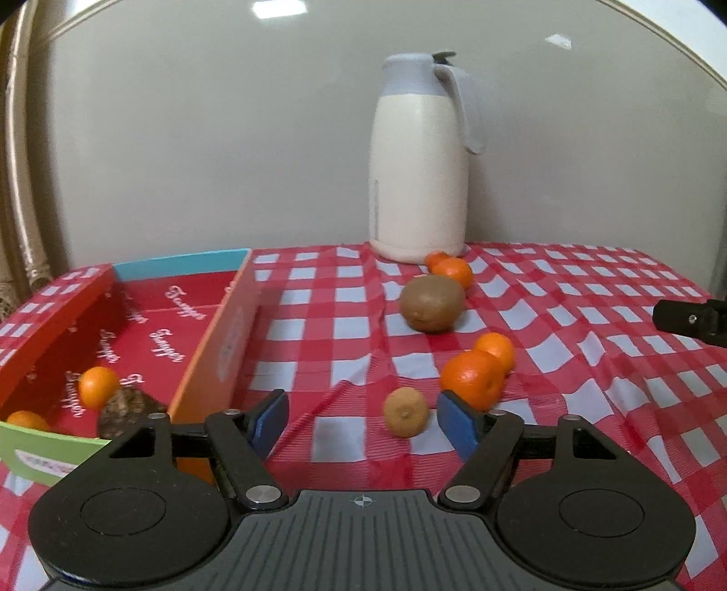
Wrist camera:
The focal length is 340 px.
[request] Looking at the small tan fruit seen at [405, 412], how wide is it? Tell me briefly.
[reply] About 2.6 centimeters, judging by the image.
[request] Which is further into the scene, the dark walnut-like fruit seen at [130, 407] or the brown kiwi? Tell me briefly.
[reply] The brown kiwi.
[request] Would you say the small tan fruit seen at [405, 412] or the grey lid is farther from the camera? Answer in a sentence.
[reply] The grey lid is deeper.
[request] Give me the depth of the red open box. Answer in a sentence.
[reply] That's 30.4 centimeters.
